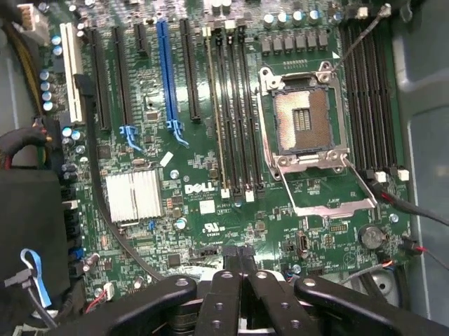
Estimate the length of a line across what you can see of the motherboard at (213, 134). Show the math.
Physical size ≈ 31.0 cm
Endpoints: (64, 151), (398, 115)
Size in pixels = √((398 - 64)² + (151 - 115)²) = 336 px
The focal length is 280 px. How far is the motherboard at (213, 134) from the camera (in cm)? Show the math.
Distance = focal length · physical size / size in pixels = 280 · 31.0 / 336 = 25.8 cm
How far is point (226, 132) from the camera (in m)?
0.250
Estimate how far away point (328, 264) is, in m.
0.255
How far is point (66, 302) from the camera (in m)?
0.222
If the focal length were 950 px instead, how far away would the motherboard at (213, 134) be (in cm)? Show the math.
Distance = focal length · physical size / size in pixels = 950 · 31.0 / 336 = 87.6 cm
